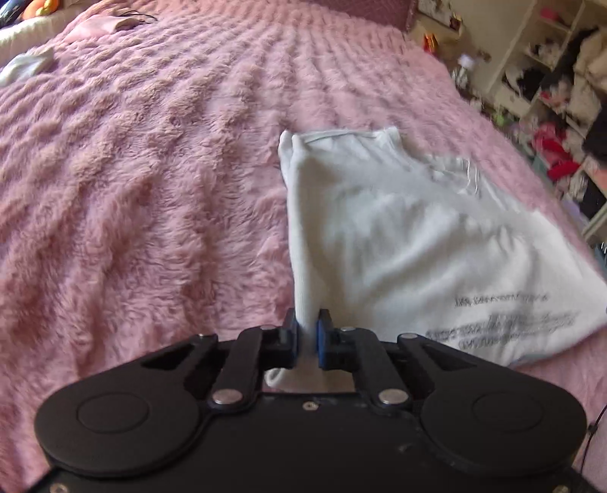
<question>What is the distance between the camera and the surface at 192,208? I need it in inches. Just the number.</question>
<answer>8.3</answer>
<question>Seen from the camera, which is farther off, the surface at 112,361 or the surface at 203,378?</question>
<answer>surface at 112,361</answer>
<question>Please determine whether the surface at 461,172 is closer to the camera than the surface at 90,242. Answer yes or no.</question>
<answer>no</answer>
<question>How far away does the surface at 425,140 sit from the point where this was shot? I need it in inches. Just the number.</question>
<answer>18.2</answer>
<question>From where this photo was taken, how far away is the surface at 340,178? I need it in inches. Just the number.</question>
<answer>10.7</answer>
<question>I need the actual distance from the surface at 461,172 to the surface at 425,140, not the on-screen one. I need it in inches. Just the number.</question>
<answer>4.2</answer>
